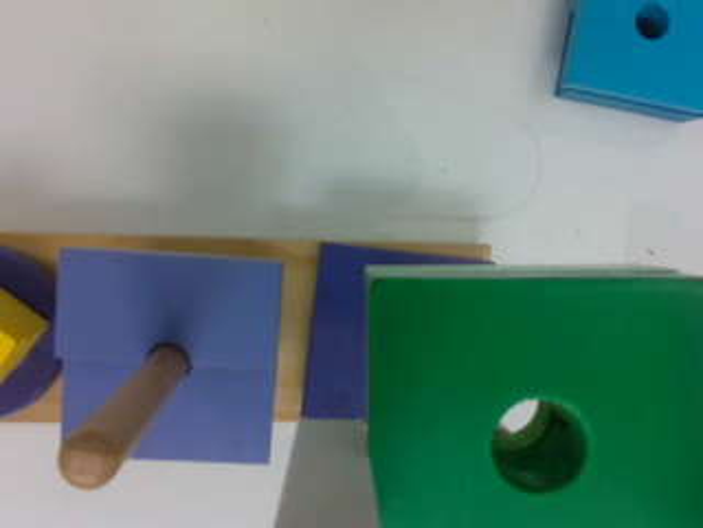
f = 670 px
- Out of the spot at <73, 331> and the spot at <583, 201>, which is closer in?
- the spot at <73, 331>
- Give the depth of the spot at <7, 216> relative to the camera. Answer in cm.
- about 32.0 cm
- What's the distance between the spot at <73, 331> and the spot at <328, 97> (cm)?
- about 16.2 cm
- The spot at <47, 421> is less than 20 cm from camera, true?
- no
- Distance of the spot at <328, 97> from the lens (cm)?
- about 32.7 cm
- So how far away from us is the spot at <64, 31> in this picture (cm)?
- about 31.7 cm
